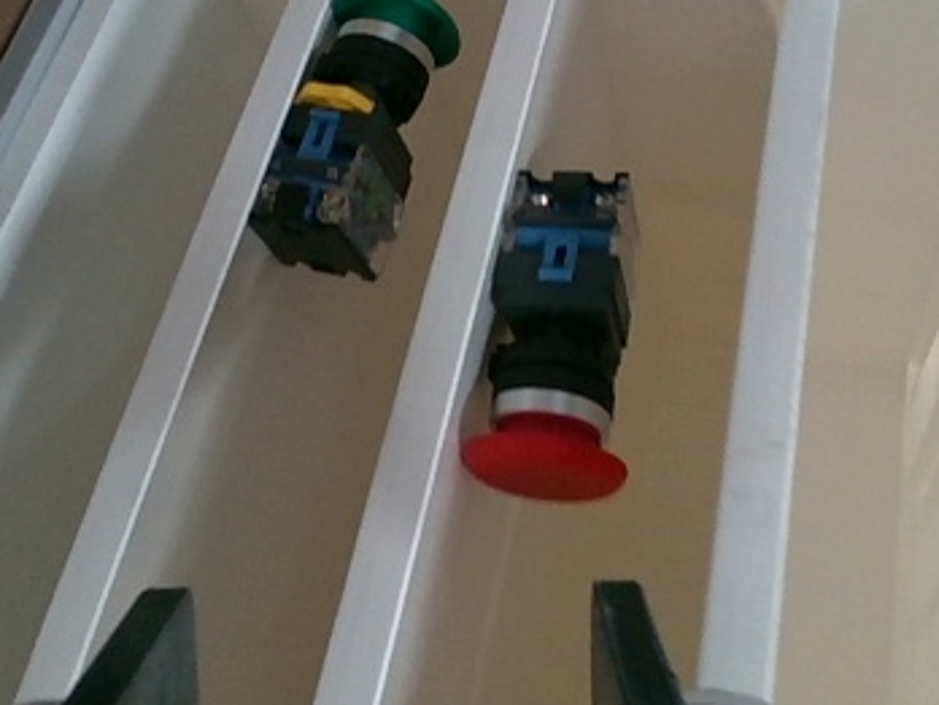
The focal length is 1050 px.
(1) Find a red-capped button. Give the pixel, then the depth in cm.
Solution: (559, 325), 25.2 cm
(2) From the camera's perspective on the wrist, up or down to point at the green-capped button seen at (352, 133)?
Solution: Go up.
